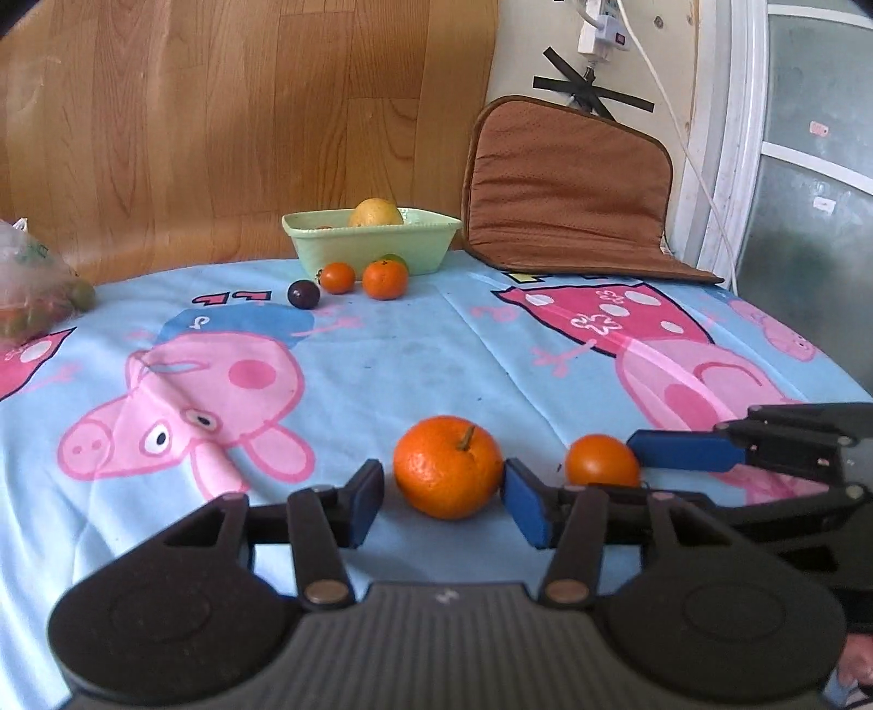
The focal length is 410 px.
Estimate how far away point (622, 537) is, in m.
0.091
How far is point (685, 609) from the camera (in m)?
0.046
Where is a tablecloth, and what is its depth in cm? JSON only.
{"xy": [415, 361], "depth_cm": 24.5}
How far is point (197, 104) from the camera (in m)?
0.336
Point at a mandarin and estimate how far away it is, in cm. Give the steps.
Position in the image: (448, 466)
Edges: (408, 430), (487, 503)
Apparent span = √((487 − 408)² + (503 − 430)²) = 108 px
Physical span ≈ 3.9 cm
Depth = focal length × physical span / apparent span = 410 × 3.9 / 108 = 14.8 cm
